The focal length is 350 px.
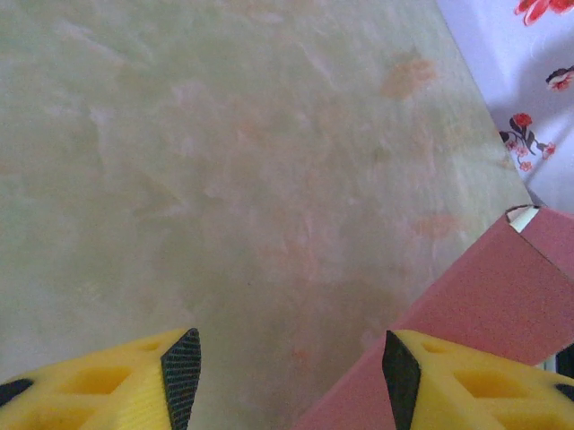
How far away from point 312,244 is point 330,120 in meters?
0.095

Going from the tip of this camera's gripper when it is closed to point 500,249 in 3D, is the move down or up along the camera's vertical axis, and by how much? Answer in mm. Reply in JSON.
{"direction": "up", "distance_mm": 21}

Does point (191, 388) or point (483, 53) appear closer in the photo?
point (191, 388)

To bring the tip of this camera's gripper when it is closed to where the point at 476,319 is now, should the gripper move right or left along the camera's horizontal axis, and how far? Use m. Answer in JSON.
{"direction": "right", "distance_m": 0.050}

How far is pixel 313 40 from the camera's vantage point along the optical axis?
25.5cm

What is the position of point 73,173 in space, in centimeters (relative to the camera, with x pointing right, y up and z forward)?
(-7.5, 1.4, 12.2)

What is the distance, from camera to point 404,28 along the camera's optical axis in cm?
39.8

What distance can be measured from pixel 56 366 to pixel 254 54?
0.612 ft

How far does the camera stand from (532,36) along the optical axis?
570 mm

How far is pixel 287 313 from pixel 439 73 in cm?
40.4

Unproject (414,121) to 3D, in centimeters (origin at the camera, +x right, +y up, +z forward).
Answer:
(12.5, 9.1, 34.3)

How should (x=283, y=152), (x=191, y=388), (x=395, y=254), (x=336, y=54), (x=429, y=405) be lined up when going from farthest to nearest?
(x=336, y=54) → (x=395, y=254) → (x=283, y=152) → (x=191, y=388) → (x=429, y=405)

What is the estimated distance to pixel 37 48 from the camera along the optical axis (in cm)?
12.5

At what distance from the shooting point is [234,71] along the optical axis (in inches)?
7.50

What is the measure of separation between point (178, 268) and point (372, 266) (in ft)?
0.441

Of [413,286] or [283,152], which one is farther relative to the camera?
[413,286]

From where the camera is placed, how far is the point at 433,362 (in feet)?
0.229

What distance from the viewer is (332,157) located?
231mm

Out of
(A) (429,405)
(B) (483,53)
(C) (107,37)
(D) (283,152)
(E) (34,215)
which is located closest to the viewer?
(A) (429,405)

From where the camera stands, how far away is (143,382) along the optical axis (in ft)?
0.205

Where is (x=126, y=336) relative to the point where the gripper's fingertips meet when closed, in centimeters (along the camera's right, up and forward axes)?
(-5.6, -1.2, 2.5)

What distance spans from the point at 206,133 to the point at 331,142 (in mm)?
97

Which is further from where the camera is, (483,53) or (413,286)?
(483,53)

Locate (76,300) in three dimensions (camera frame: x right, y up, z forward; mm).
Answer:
(-68, -28, 112)

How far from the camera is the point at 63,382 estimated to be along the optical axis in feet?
0.206

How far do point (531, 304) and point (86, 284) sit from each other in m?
0.131

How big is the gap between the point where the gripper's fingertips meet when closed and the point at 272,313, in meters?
0.071
